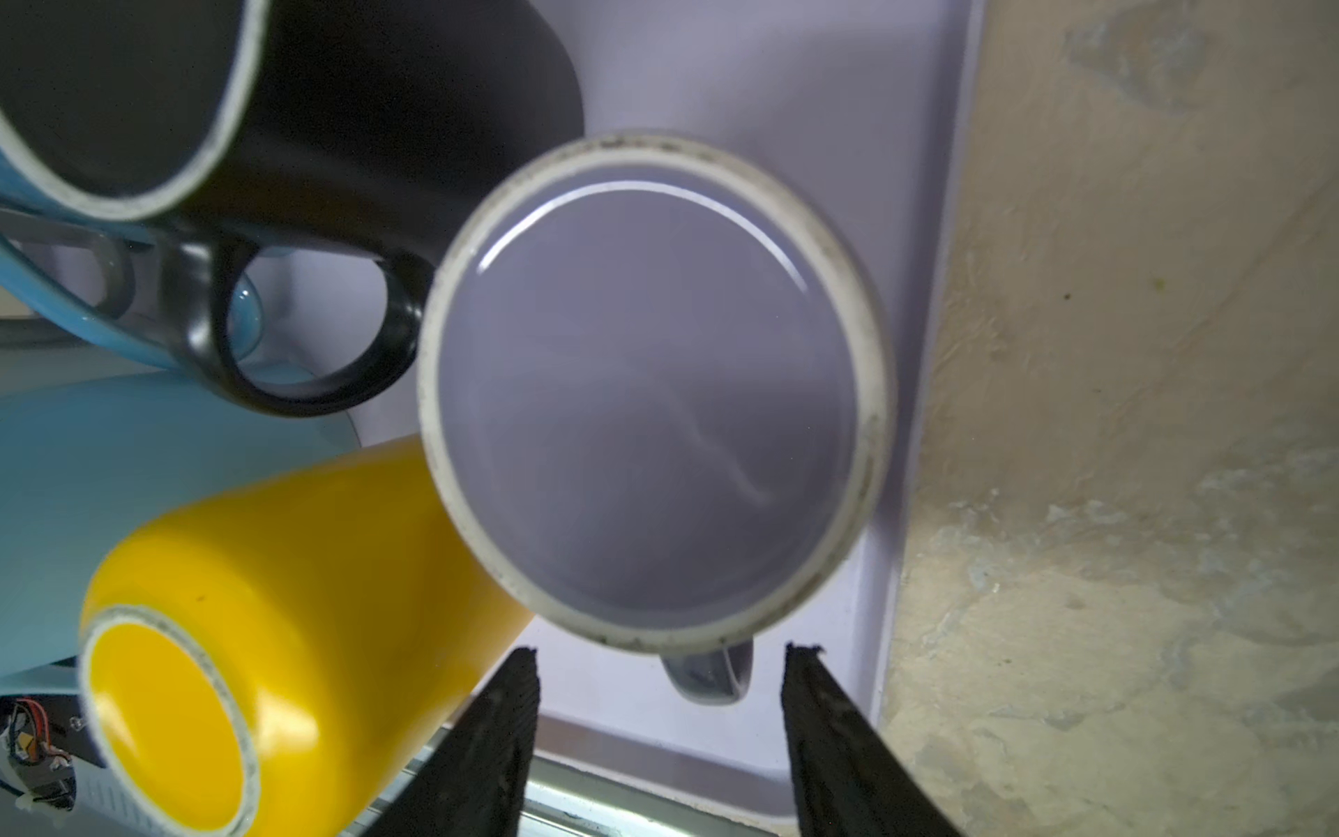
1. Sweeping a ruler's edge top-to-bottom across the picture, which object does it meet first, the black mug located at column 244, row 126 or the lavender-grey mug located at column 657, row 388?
the black mug
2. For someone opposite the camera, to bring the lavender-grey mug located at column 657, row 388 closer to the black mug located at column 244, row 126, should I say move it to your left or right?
right
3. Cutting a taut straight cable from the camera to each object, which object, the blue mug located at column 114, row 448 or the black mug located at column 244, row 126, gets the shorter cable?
the black mug
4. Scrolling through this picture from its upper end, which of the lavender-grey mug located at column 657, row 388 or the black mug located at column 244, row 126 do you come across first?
the black mug
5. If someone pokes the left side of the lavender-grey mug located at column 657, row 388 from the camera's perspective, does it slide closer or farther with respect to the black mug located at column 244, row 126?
farther
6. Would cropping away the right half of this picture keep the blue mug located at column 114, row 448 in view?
yes
